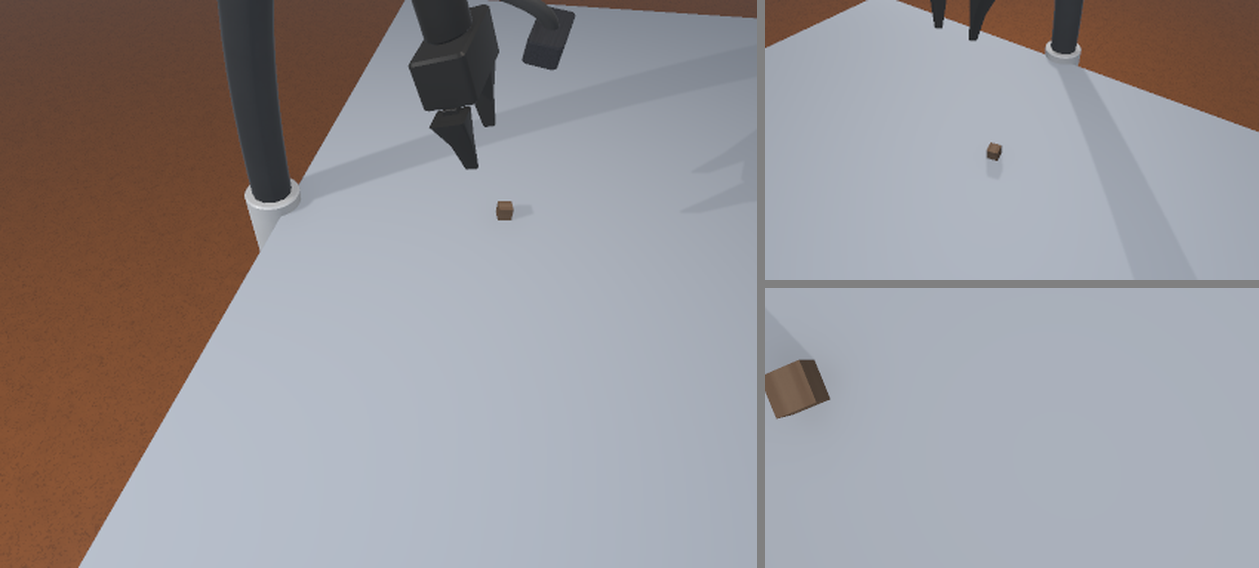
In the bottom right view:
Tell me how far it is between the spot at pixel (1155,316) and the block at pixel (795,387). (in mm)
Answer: 169 mm
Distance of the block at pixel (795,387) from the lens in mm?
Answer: 290 mm
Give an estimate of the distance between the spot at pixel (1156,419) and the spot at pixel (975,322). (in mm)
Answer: 96 mm
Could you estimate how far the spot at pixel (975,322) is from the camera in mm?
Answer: 305 mm
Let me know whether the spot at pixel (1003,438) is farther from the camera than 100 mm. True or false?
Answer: true
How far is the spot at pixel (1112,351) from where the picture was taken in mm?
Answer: 305 mm
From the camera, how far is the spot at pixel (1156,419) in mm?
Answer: 308 mm
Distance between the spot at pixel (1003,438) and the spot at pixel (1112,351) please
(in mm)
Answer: 65 mm
